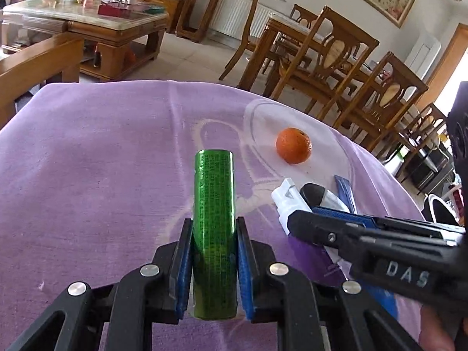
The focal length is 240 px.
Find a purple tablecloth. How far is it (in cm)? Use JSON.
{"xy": [65, 203], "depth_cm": 12.7}
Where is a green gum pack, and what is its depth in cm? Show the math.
Pixel: (213, 230)
Edges: (192, 235), (235, 234)
Size in the image = √((235 - 192)² + (235 - 234)²) = 43 px
Physical size ≈ 1.9 cm
Depth = focal length · physical size / size in the image = 240 · 1.9 / 43 = 10.6 cm
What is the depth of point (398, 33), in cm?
225.2
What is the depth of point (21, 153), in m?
0.132
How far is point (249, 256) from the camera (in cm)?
8.6
